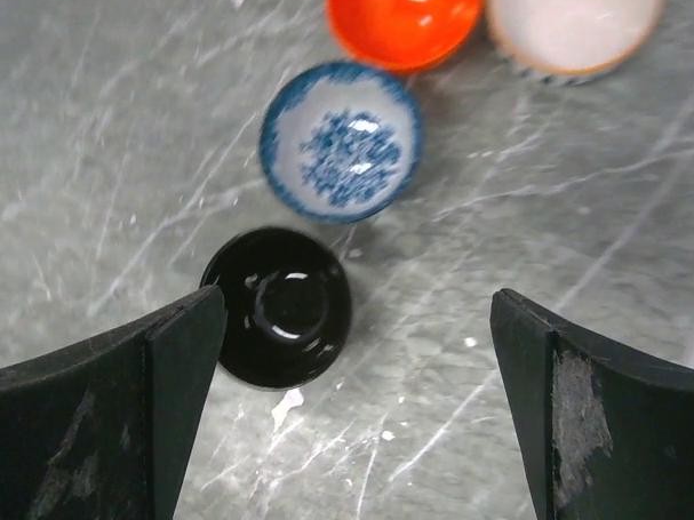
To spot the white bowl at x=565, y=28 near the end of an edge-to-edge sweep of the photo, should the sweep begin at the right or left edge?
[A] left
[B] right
A
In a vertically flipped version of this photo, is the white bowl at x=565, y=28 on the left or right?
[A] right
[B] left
A
